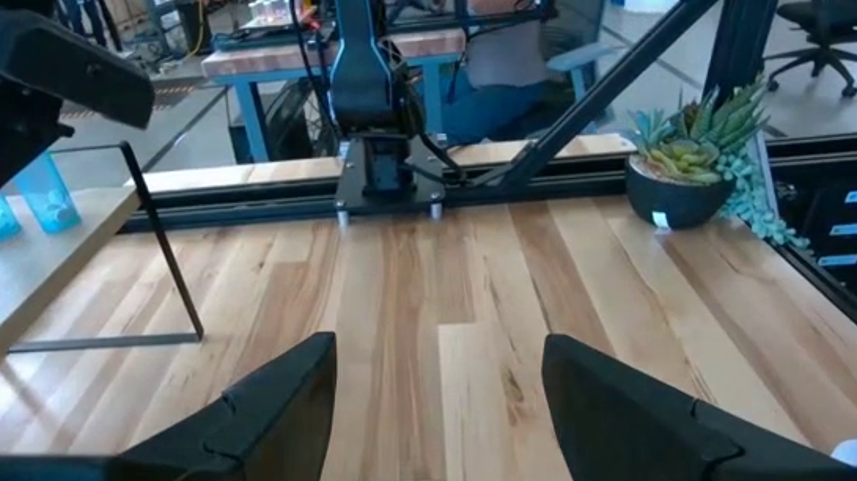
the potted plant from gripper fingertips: 439 mm.
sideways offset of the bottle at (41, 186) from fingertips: 229 mm left.
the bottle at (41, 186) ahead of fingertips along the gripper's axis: 207 mm.
